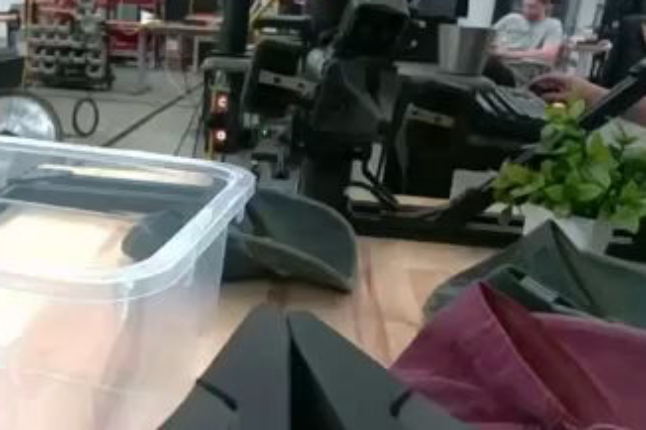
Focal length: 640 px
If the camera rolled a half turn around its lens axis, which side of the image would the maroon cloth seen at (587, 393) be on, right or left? Left.
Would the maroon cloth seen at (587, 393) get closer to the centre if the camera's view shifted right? Yes.
